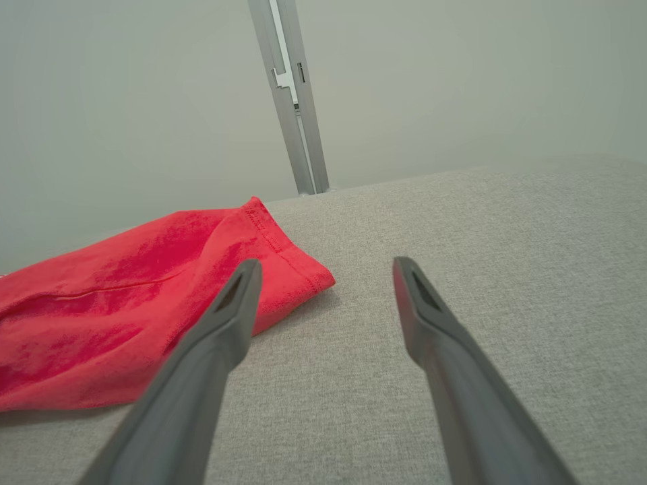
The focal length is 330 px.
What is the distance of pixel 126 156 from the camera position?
28.42 inches

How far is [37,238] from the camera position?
0.837m

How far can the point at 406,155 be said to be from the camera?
2.373 feet

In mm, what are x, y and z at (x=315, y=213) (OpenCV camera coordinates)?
(-9, -34, 399)

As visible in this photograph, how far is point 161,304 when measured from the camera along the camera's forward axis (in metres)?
0.245

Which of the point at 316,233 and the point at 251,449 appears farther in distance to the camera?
the point at 316,233

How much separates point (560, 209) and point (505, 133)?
44.8cm

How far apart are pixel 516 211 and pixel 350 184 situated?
465 mm

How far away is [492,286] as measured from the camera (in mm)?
248

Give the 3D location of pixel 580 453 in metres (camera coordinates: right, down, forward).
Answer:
(0.123, 0.101, 0.156)

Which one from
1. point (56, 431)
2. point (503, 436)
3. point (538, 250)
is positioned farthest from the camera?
point (538, 250)

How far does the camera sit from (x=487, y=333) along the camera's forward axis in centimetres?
21.6

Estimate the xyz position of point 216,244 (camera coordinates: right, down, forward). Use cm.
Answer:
(-9.1, 0.2, 28.1)

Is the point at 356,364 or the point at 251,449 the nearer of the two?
the point at 251,449

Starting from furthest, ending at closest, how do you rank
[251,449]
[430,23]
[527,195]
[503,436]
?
[430,23]
[527,195]
[251,449]
[503,436]

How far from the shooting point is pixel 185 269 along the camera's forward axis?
28.6 cm

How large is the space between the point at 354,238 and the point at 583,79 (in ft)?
2.078

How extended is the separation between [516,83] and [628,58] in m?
0.203

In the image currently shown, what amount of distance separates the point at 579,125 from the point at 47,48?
3.504 feet

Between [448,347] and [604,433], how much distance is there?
0.156 m

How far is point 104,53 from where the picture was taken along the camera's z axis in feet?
2.007

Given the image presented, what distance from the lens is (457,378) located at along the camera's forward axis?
0.069 m

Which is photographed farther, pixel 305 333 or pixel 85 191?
pixel 85 191
